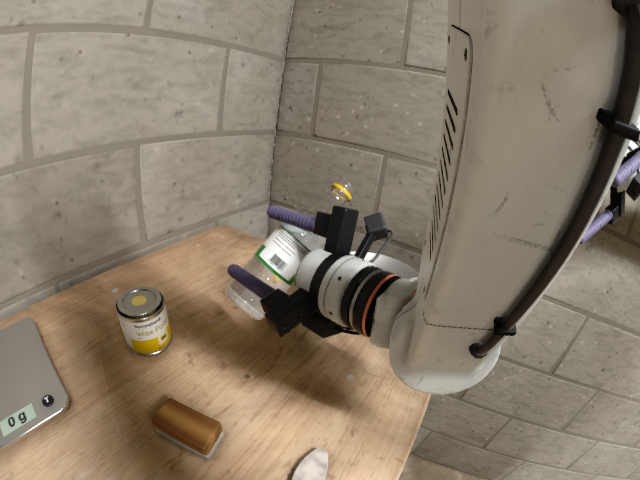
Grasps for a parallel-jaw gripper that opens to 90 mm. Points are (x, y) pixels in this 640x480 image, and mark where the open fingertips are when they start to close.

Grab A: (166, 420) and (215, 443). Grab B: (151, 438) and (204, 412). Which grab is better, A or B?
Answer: B

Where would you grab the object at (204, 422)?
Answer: [[175, 453], [203, 412]]

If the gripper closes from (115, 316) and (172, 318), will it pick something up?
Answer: Yes

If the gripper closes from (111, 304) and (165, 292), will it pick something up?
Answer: No

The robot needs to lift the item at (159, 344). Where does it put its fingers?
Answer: [[114, 325], [172, 310]]

